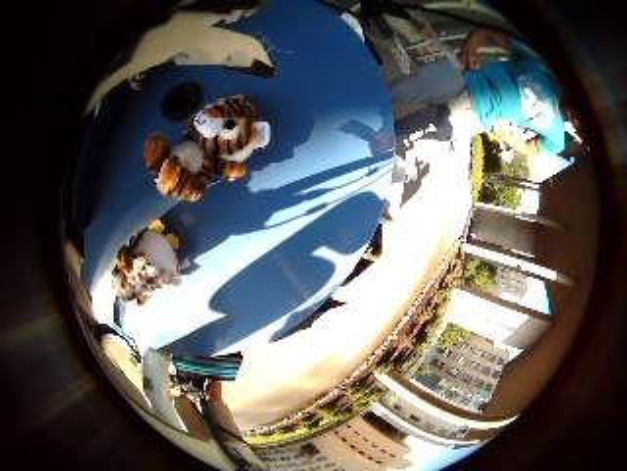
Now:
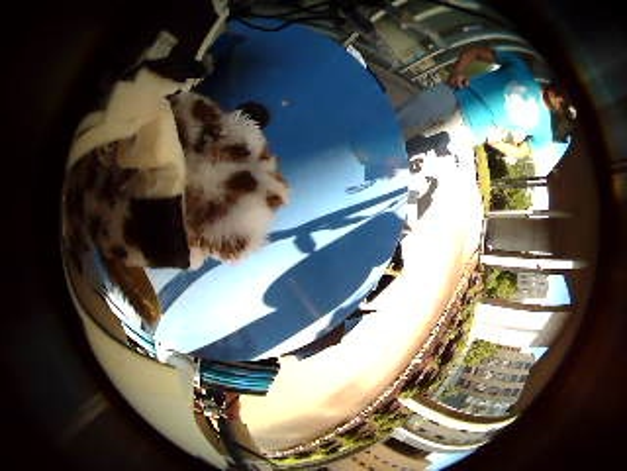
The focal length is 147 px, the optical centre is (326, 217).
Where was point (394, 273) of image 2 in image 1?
[372, 258]
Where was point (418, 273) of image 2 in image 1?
[397, 256]
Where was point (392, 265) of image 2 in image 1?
[371, 250]
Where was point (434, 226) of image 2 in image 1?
[419, 210]
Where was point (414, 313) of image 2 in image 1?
[391, 293]
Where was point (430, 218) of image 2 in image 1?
[416, 202]
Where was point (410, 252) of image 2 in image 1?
[392, 234]
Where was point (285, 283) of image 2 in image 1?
[228, 292]
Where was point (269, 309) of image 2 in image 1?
[217, 315]
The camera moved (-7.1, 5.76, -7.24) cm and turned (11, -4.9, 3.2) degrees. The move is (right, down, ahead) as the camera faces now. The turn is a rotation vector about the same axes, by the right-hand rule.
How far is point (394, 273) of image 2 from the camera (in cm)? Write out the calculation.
Match in image 1: (372, 258)
Lens distortion: too large to triangulate
Depth ≈ 116.8 cm
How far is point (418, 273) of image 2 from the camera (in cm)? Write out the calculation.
Match in image 1: (397, 256)
Lens distortion: too large to triangulate
Depth ≈ 199.6 cm
